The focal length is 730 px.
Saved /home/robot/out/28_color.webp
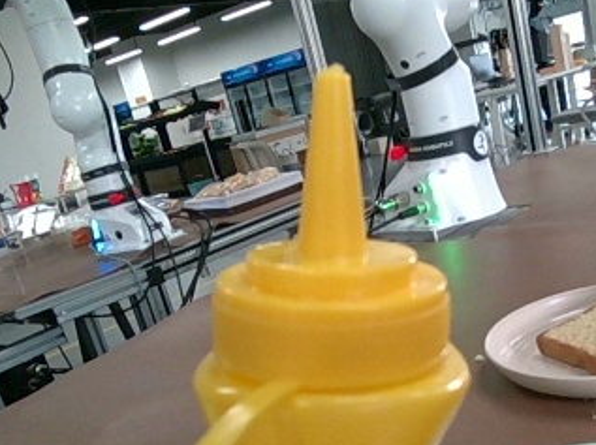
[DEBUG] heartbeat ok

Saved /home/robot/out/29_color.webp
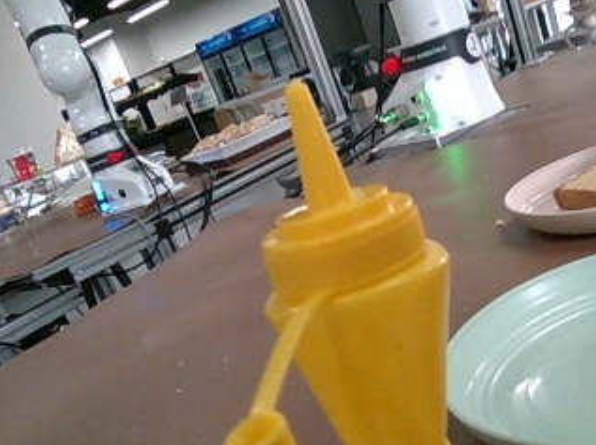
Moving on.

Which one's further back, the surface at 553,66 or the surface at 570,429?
surface at 553,66
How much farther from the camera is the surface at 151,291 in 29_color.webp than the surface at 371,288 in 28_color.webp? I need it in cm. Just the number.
77.0
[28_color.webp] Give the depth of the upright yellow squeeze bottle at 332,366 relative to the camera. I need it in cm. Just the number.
10.4
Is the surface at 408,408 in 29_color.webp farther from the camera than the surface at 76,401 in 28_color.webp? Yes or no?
no
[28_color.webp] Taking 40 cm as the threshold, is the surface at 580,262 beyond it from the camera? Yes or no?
yes
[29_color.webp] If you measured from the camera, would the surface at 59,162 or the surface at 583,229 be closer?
surface at 583,229
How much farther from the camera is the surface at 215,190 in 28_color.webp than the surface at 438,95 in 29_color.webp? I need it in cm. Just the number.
103.7
